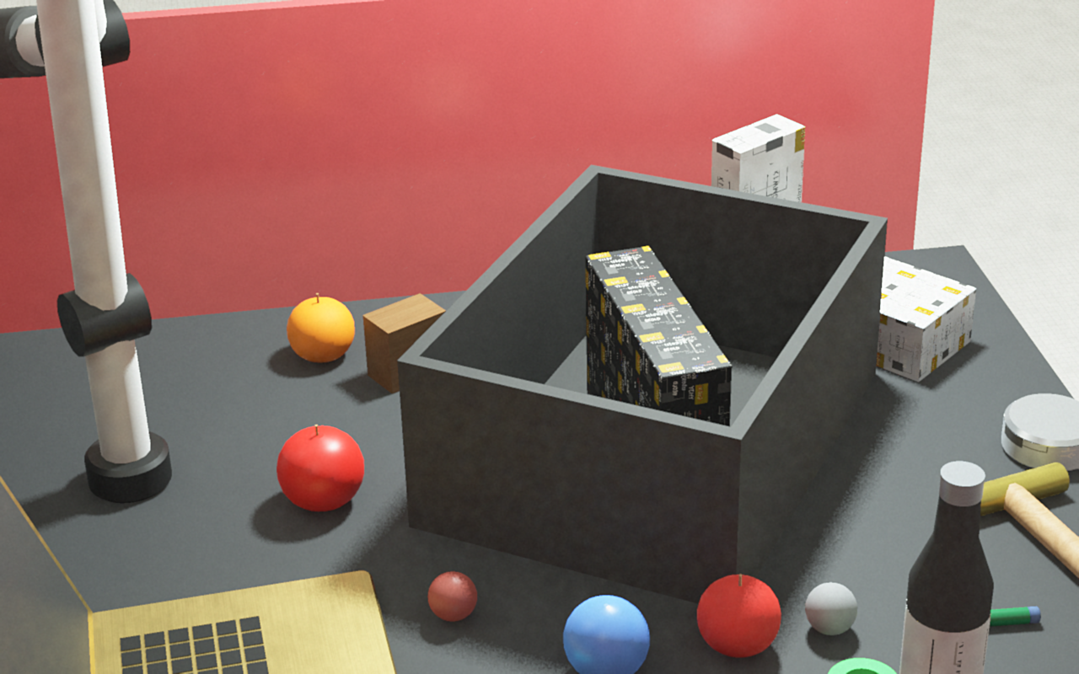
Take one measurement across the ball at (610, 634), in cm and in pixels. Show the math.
True size ≈ 6.4 cm
Endpoints: (564, 634), (648, 634)
Apparent size = 648 − 564 = 84 px
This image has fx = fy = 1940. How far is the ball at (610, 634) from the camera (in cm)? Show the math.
Depth = focal length × true size / apparent size = 1940 × 6.4 / 84 = 147.8 cm
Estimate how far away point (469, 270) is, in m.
2.246
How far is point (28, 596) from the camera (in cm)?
143.1
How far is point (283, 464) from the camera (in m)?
1.682
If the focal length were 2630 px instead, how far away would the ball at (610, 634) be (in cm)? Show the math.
Depth = focal length × true size / apparent size = 2630 × 6.4 / 84 = 200.4 cm
